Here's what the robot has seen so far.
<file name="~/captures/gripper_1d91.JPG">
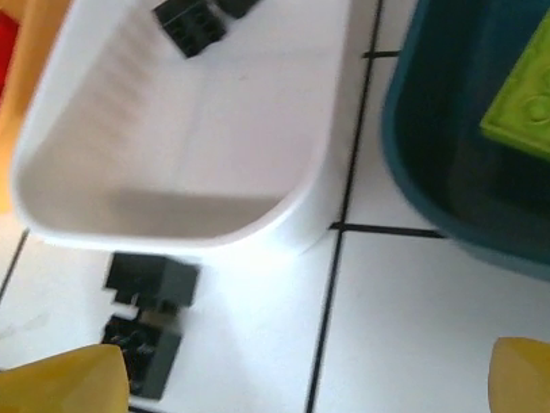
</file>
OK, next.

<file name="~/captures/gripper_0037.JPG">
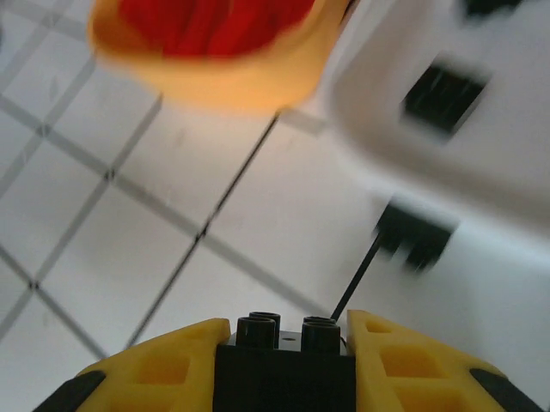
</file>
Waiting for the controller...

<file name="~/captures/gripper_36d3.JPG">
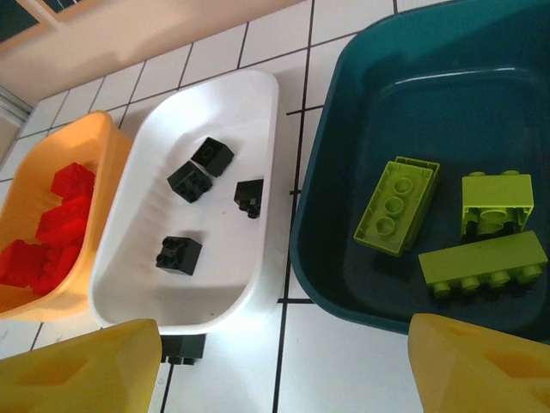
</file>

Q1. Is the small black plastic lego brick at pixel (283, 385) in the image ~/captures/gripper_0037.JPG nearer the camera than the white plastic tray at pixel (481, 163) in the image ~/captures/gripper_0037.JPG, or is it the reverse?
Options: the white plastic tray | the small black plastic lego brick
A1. the small black plastic lego brick

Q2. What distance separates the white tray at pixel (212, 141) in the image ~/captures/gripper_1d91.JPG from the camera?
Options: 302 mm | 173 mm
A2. 302 mm

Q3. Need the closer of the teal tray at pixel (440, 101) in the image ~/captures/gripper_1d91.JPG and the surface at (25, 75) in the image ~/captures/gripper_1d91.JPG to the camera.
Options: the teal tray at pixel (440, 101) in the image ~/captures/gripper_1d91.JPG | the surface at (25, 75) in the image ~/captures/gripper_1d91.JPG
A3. the teal tray at pixel (440, 101) in the image ~/captures/gripper_1d91.JPG

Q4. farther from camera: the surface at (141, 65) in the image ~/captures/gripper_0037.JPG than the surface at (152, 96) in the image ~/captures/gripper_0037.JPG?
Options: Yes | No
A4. No

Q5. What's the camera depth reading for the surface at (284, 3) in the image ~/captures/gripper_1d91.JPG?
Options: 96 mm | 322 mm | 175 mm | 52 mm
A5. 322 mm

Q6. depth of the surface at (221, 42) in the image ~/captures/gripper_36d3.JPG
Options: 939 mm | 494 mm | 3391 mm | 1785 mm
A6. 494 mm

